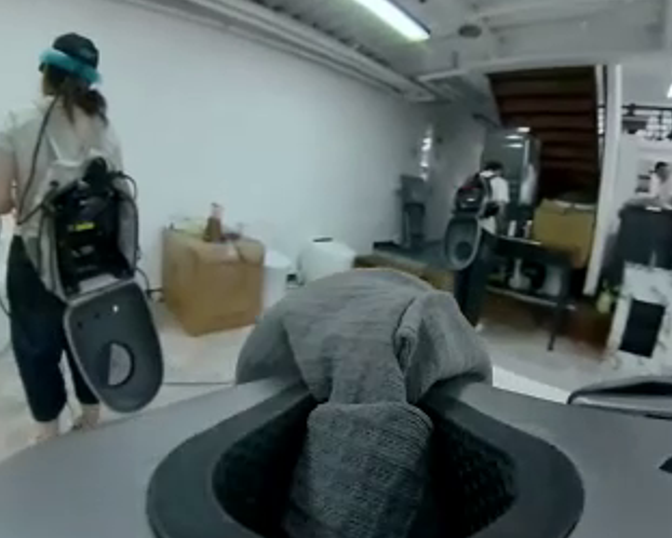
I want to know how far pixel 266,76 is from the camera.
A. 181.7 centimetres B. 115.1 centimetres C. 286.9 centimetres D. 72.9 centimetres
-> C
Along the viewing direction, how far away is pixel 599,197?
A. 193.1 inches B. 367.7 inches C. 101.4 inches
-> C
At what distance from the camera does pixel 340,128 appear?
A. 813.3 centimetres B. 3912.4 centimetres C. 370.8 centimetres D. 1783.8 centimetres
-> C
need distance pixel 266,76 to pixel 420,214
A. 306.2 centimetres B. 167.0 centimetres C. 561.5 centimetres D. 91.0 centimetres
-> A
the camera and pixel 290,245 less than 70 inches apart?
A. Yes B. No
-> B
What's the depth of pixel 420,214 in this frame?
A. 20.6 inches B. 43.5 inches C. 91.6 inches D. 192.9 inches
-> D
